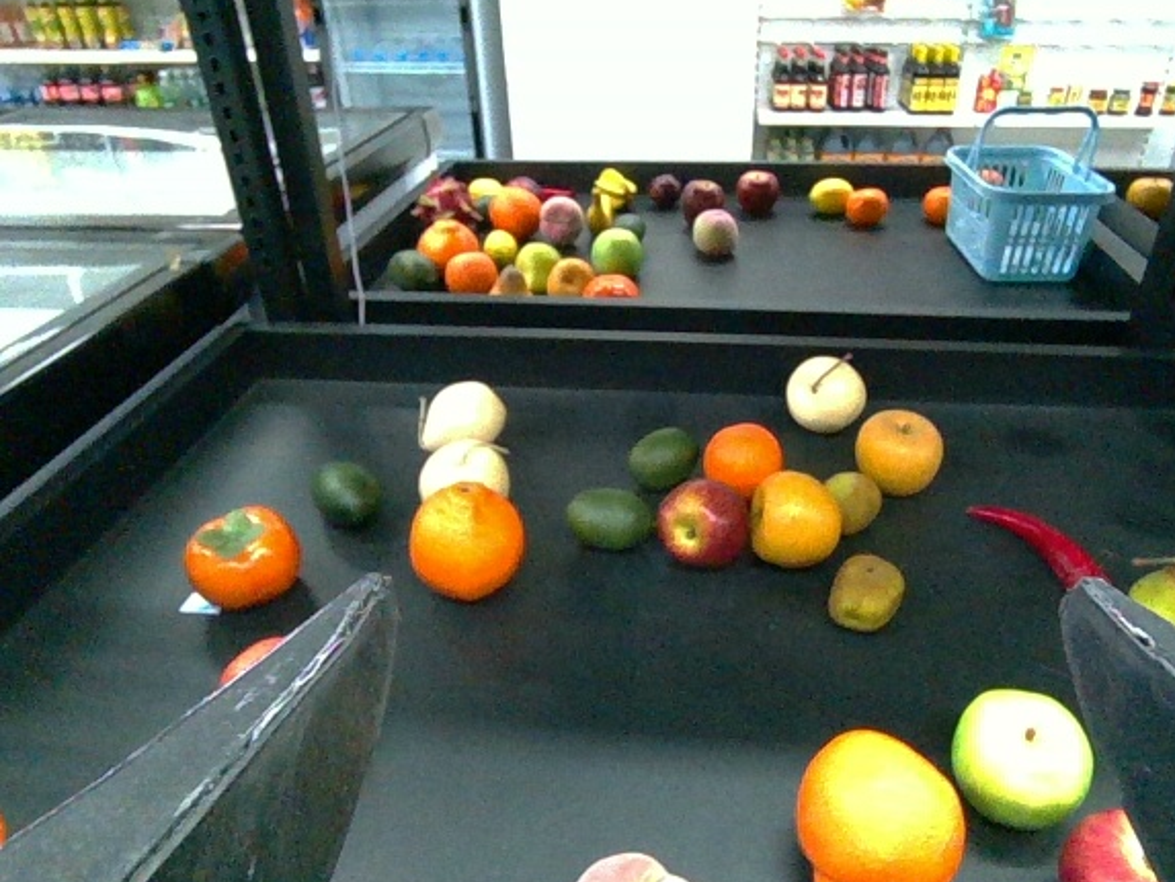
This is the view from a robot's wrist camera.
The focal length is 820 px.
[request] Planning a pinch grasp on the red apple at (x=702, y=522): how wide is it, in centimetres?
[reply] 8.0 centimetres.
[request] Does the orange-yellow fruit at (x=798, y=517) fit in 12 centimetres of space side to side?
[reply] Yes.
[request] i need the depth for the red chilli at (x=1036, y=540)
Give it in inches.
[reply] 29.5 inches.
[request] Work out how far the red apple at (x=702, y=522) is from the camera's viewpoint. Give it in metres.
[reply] 0.710 metres.
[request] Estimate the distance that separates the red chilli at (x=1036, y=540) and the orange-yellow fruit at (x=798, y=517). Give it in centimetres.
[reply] 23.0 centimetres.
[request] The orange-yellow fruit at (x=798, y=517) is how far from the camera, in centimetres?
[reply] 71.3 centimetres.
